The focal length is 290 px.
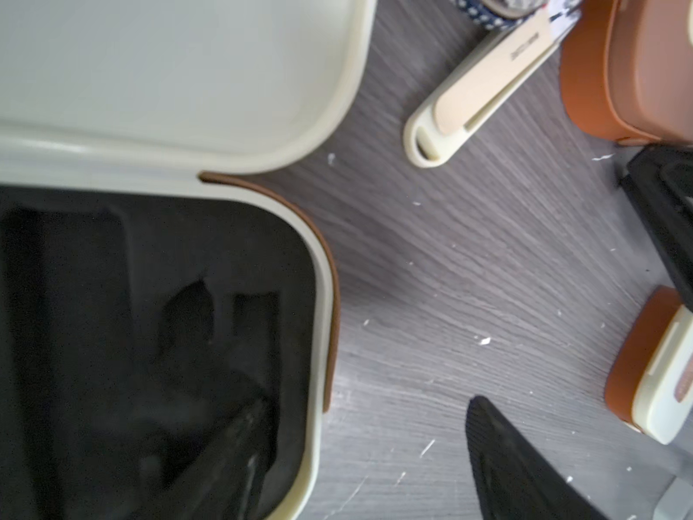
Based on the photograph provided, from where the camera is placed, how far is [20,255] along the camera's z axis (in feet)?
0.218

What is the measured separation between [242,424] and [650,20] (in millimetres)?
187

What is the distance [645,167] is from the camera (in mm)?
140

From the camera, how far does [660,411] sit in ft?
0.683

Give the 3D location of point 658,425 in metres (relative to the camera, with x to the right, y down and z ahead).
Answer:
(0.241, 0.119, 0.214)

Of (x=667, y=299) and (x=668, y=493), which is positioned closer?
(x=667, y=299)

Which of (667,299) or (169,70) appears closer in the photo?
(169,70)

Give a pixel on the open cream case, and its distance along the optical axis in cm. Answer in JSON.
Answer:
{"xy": [320, 288], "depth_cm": 9.3}

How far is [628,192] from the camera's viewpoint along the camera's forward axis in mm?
154

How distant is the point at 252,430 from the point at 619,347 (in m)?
0.272

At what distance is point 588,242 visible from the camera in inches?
6.37

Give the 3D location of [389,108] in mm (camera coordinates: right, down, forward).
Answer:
(15, -47, 94)

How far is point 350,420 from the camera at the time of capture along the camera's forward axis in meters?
0.119

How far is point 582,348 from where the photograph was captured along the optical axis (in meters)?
0.189

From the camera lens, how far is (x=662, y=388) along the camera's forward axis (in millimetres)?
198

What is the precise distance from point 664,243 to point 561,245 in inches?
2.01

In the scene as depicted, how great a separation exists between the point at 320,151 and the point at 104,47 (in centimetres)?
5.2

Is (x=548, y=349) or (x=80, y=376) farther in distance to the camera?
(x=548, y=349)
